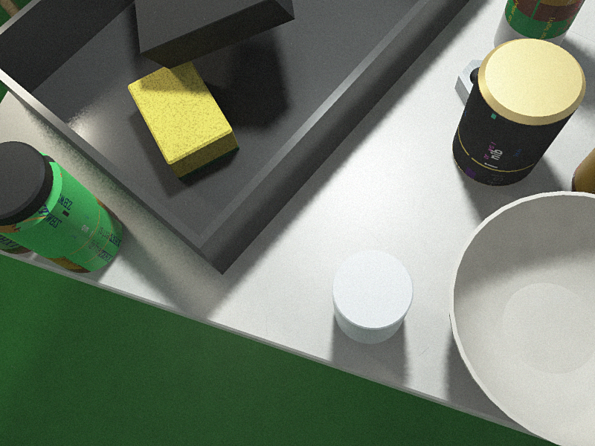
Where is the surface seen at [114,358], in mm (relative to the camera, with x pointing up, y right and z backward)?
(-355, -480, -1351)

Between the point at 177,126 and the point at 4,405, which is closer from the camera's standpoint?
the point at 177,126

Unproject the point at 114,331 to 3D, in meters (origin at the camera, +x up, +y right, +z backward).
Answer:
(-0.291, -0.489, -1.377)

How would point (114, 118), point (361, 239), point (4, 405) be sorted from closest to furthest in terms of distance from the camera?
point (361, 239)
point (114, 118)
point (4, 405)

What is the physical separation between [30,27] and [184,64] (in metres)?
0.154

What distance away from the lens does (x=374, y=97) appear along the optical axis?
48.4 cm

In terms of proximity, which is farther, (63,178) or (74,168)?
(74,168)

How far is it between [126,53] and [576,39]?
455mm

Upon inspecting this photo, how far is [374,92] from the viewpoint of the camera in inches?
18.73

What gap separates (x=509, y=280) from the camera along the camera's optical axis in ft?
1.379

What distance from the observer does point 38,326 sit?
4.599ft

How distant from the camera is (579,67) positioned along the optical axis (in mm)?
367

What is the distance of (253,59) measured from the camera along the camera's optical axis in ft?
1.732

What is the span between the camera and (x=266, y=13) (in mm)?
417

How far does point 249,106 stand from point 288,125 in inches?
1.81

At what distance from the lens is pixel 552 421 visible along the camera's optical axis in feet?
1.180

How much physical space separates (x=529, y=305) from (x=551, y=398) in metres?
0.071
